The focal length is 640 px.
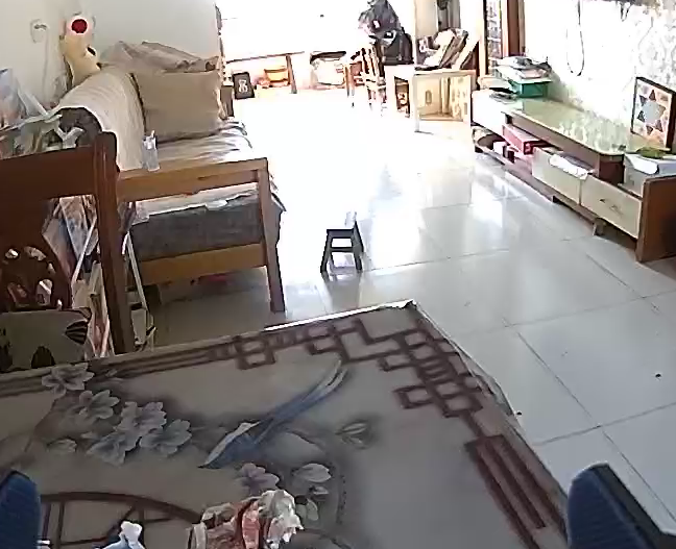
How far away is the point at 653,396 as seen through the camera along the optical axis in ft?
5.74

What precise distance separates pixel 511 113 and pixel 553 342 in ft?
6.15

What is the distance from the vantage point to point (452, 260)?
2697mm

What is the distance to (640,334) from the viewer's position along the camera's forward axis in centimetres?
205.9

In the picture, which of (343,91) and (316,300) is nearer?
(316,300)

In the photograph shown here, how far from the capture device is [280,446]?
60.1 cm

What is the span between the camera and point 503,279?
8.224 ft

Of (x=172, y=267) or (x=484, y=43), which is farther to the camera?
(x=484, y=43)

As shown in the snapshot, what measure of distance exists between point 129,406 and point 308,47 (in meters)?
5.05

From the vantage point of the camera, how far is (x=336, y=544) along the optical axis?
1.593 ft

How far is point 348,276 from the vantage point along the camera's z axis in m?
2.62

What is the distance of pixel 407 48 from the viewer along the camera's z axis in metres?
5.04

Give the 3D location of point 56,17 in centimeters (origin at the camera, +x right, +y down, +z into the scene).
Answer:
(-136.0, -127.5, 275.2)

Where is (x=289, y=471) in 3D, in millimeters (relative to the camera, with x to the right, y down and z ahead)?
(-43, 180, 567)

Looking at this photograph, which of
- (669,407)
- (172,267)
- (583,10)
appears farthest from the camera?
(583,10)

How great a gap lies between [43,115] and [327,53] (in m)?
3.85

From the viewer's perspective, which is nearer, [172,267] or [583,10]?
[172,267]

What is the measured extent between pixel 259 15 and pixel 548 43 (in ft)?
8.20

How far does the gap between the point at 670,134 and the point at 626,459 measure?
5.873 feet

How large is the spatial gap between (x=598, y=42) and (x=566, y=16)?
33.1cm

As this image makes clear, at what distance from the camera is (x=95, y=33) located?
3.36 m

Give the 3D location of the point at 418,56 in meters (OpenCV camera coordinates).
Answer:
(0.666, -1.767, 4.983)

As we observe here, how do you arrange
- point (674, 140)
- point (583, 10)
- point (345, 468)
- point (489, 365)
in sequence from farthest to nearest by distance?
point (583, 10), point (674, 140), point (489, 365), point (345, 468)
